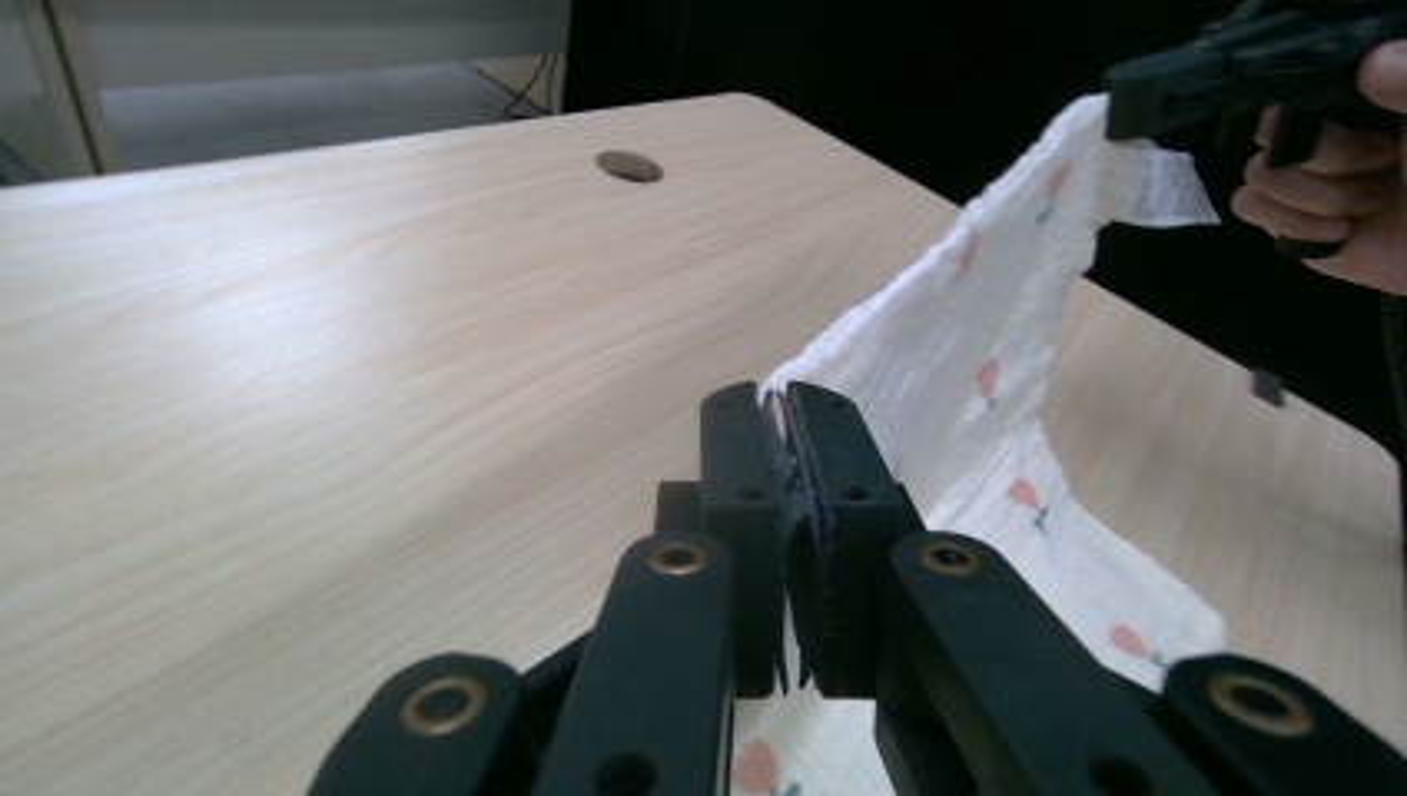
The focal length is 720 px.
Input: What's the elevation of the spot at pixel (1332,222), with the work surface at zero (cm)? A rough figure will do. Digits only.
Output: 15
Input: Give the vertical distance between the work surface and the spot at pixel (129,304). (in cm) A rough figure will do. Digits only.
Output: 0
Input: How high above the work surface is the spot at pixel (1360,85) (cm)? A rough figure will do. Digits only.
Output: 20
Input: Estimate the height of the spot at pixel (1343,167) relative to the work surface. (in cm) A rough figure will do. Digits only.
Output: 17
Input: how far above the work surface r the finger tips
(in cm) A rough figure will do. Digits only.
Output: 15
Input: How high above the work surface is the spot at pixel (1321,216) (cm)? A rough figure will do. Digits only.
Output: 15
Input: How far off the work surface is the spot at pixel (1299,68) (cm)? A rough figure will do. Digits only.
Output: 20
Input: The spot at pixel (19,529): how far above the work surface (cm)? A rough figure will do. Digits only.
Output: 0
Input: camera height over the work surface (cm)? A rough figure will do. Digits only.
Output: 22
